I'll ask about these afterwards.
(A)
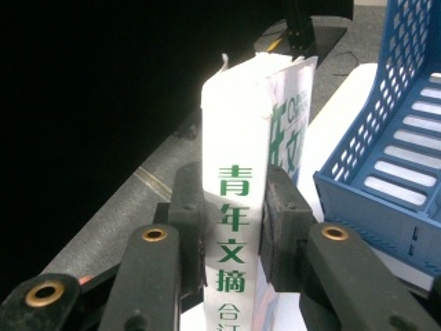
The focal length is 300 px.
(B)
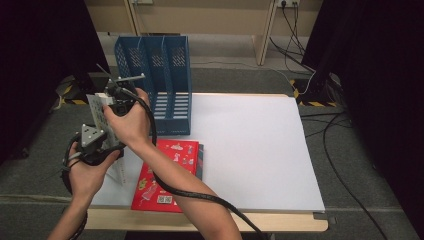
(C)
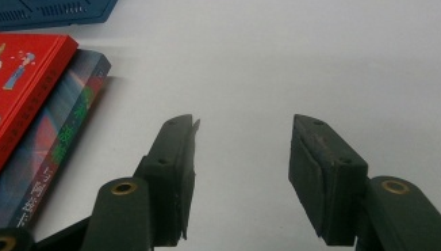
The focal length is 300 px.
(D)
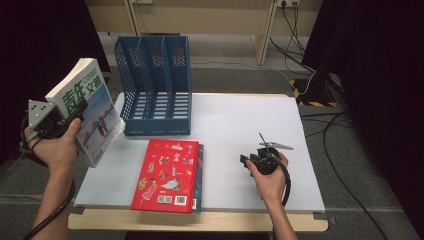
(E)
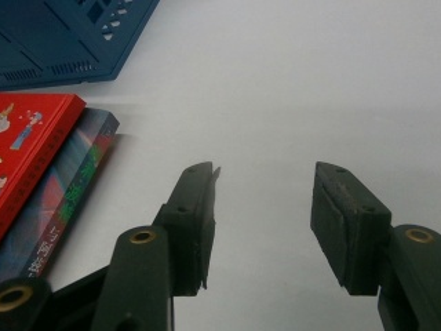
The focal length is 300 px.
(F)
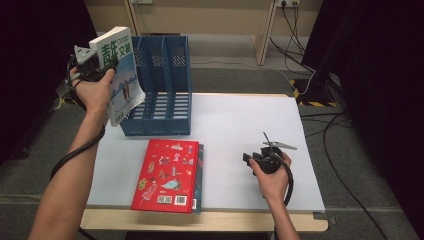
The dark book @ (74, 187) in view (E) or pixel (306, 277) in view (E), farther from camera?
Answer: From the camera's viewpoint, the farther of the dark book @ (74, 187) in view (E) and pixel (306, 277) in view (E) is the dark book @ (74, 187) in view (E).
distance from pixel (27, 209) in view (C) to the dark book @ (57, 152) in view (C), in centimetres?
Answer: In the real scene, pixel (27, 209) in view (C) and the dark book @ (57, 152) in view (C) are separated by 3.9cm, point to point.
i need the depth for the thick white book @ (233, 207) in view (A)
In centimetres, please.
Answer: From the lens, the thick white book @ (233, 207) in view (A) is about 8.7cm away.
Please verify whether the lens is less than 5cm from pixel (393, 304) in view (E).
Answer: No
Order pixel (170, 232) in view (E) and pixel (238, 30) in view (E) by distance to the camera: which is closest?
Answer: Of the two, pixel (170, 232) in view (E) and pixel (238, 30) in view (E), the one nearest the camera is pixel (170, 232) in view (E).
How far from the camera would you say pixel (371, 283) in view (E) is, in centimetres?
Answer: The depth of pixel (371, 283) in view (E) is 7.3cm.
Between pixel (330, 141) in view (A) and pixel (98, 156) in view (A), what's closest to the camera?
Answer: Of pixel (330, 141) in view (A) and pixel (98, 156) in view (A), nearest the camera position is pixel (330, 141) in view (A).
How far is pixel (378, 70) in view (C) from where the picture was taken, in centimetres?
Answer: The camera sees pixel (378, 70) in view (C) at a depth of 17.3cm.
